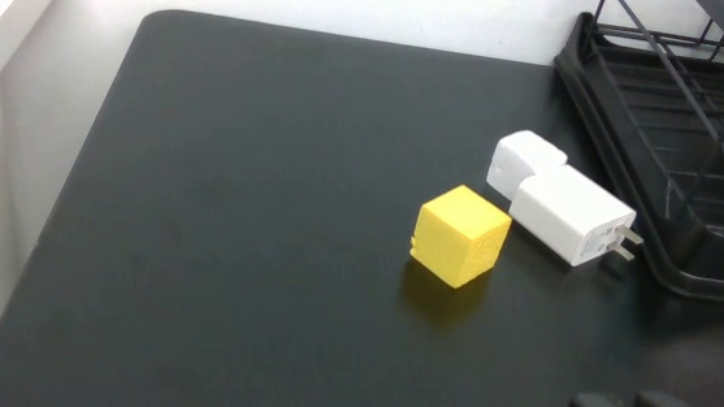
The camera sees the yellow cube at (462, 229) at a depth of 42 centimeters.
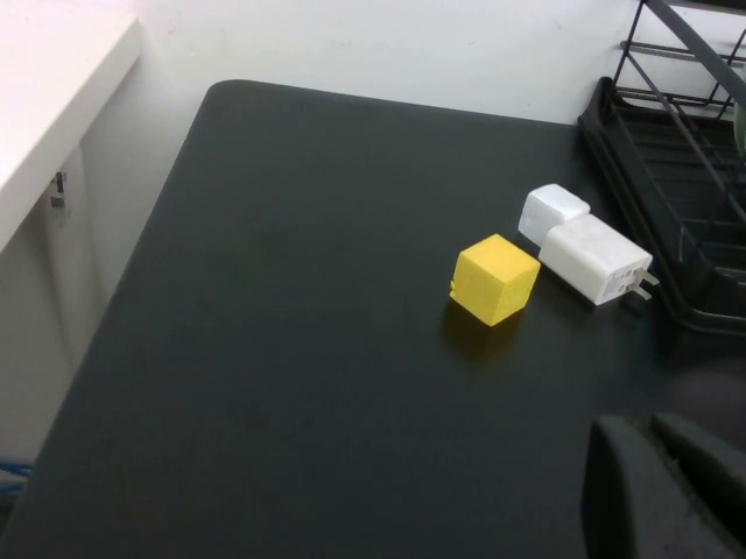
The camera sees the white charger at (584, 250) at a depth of 46 centimeters.
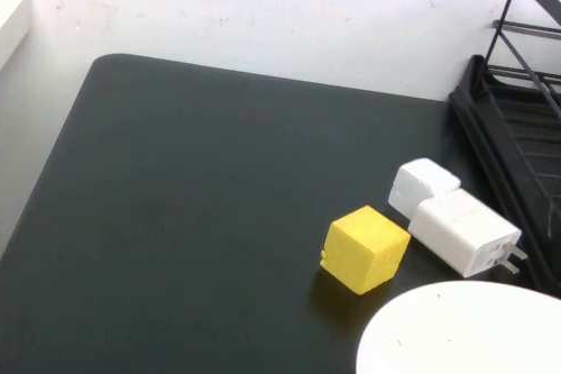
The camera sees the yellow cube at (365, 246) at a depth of 42 centimeters.
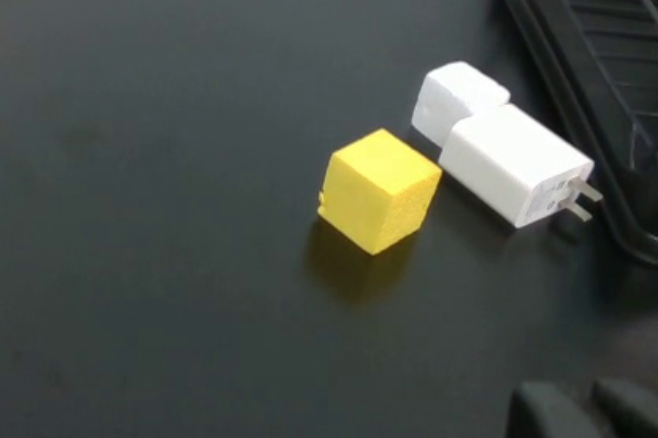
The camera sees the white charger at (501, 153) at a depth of 47 centimeters.
